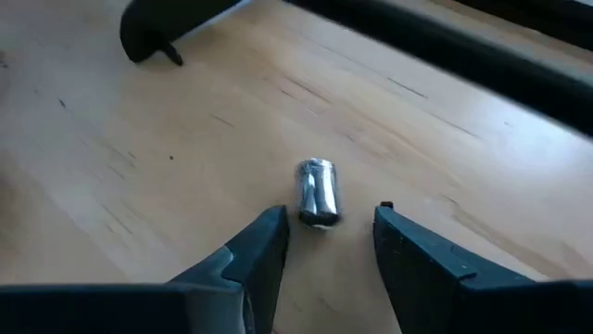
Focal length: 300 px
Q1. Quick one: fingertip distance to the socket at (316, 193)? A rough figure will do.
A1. About 0.01 m

